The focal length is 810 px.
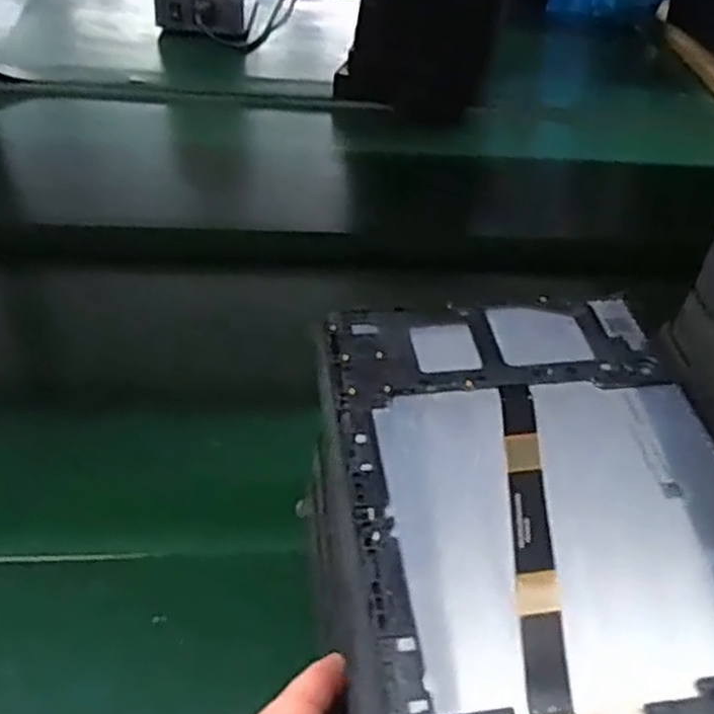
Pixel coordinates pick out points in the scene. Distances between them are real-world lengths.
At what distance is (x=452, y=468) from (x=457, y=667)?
0.272 feet

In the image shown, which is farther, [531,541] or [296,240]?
[296,240]

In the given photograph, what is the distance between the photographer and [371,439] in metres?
0.318

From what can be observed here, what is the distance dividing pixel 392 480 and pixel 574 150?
122.6 cm

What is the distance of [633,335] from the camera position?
36.4 centimetres

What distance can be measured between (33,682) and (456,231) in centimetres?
75.4

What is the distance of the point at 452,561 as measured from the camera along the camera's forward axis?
0.275m

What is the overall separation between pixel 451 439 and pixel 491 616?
0.081m

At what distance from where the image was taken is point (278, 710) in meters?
0.273

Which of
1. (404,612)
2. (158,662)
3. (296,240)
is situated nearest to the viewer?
(404,612)

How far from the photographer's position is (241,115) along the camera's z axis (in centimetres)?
119.0

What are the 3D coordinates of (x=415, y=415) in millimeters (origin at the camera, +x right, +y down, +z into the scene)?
(24, 24, 329)

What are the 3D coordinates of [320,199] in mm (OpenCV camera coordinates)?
(-57, -259, 1348)

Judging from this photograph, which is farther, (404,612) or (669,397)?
(669,397)

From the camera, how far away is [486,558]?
10.86 inches

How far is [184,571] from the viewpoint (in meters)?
0.438

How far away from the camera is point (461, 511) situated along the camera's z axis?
291mm

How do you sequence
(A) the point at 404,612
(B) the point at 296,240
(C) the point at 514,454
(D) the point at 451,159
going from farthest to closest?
(D) the point at 451,159, (B) the point at 296,240, (C) the point at 514,454, (A) the point at 404,612

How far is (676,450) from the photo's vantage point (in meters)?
0.316

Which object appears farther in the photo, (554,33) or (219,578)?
(554,33)

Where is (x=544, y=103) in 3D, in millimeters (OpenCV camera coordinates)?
(329, -441, 1412)

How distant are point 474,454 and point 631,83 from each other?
1.188m

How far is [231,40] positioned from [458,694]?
0.977 metres
